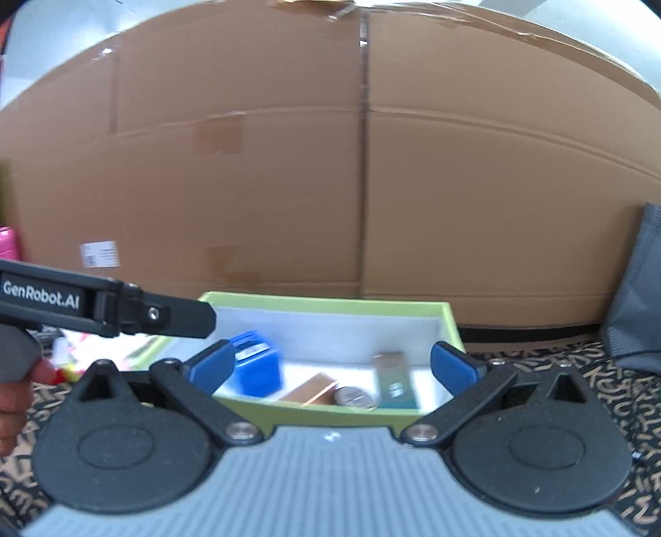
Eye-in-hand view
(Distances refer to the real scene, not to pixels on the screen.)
Query: For the log: distance between the spot at pixel (495, 112) and the spot at pixel (547, 166)?
Result: 3.7 in
Query: Camera distance of the spot at pixel (208, 242)?
Result: 13.8 in
Query: Determine whether the spot at pixel (390, 75) is positioned farther from the camera than the spot at pixel (516, 242).
Result: no
Query: The spot at pixel (184, 152) or the spot at pixel (374, 511): which one is nearer the camera?
Result: the spot at pixel (374, 511)
Query: How far back from the lens is the spot at pixel (547, 166)?
Result: 11.4 in
Query: How far into the scene is the spot at pixel (495, 112), counting from the camera?
Result: 10.8 in
